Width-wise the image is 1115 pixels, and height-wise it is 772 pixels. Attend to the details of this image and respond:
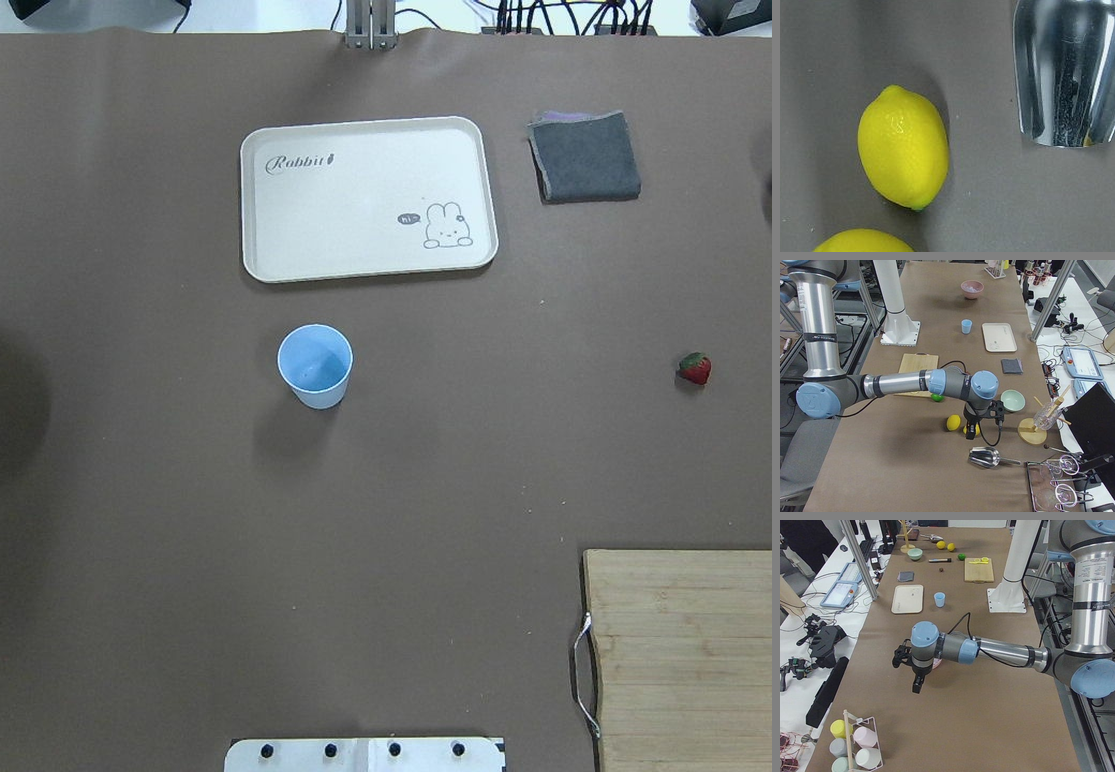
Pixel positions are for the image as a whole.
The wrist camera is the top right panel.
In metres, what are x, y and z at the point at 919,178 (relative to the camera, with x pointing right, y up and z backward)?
(-0.020, -0.037, -0.339)

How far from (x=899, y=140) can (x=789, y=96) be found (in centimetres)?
12.0

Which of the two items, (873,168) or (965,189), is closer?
(873,168)

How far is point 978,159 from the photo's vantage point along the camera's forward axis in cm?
39.0

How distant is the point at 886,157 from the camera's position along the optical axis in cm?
33.6

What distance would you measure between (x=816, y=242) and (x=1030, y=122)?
203 millimetres

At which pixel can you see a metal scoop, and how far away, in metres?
(1082, 49), 0.341 metres

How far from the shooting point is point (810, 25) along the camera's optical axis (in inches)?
15.29

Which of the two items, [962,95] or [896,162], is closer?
[896,162]

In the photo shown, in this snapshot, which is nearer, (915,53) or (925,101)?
(925,101)

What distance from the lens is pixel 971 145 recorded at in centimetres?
38.9

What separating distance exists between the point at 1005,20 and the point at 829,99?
0.156 m

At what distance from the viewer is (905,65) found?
1.265 ft

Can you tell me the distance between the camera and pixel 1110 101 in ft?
1.152

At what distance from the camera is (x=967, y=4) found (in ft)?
1.232

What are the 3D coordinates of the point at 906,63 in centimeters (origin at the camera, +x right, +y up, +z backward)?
(-3.3, 5.1, -38.5)

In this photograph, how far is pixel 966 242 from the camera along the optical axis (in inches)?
15.73

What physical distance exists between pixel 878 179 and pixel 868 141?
2.8 cm
